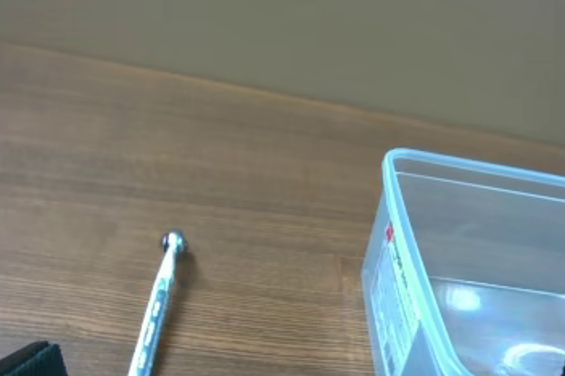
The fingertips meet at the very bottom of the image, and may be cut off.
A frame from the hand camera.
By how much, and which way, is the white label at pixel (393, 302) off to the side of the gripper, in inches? My estimate is 1.5 in to the right.
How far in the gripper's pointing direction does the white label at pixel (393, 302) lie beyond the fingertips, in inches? Close to 5.7 in.
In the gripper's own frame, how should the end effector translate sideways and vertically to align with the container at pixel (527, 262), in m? Shift 0.152 m to the right and 0.148 m down.
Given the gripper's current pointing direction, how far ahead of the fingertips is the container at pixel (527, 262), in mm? Still 246 mm.
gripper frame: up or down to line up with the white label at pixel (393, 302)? It's down.
